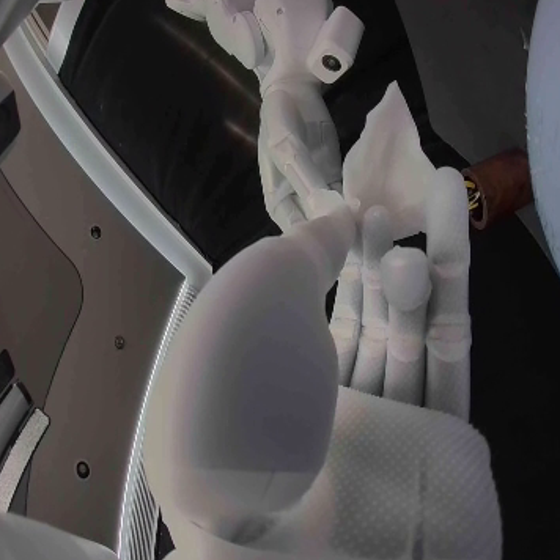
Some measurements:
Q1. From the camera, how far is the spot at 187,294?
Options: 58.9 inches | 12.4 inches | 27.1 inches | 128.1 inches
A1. 58.9 inches

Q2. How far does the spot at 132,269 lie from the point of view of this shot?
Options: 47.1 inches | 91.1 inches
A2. 47.1 inches

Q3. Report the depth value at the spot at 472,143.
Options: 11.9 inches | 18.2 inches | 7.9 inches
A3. 11.9 inches

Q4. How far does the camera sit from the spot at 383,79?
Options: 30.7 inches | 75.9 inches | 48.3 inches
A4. 30.7 inches

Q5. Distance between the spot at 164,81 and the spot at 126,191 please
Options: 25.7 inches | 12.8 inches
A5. 25.7 inches

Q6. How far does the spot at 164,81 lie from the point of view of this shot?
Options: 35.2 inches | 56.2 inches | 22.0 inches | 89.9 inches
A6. 35.2 inches

